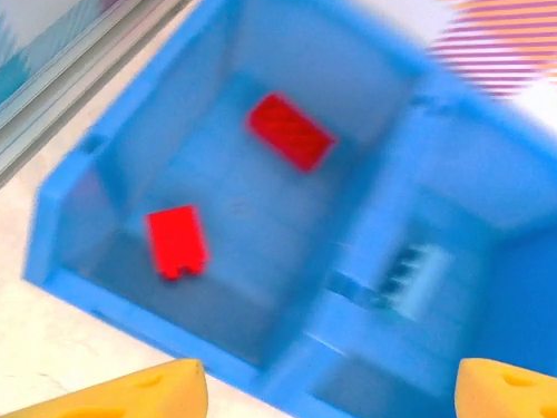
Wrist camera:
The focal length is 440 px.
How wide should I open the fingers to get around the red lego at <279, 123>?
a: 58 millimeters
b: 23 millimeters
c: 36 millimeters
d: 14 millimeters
c
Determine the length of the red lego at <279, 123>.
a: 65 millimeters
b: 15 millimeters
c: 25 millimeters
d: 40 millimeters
a
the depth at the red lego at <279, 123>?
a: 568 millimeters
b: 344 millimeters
b
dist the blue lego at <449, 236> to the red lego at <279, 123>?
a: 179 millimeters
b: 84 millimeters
a
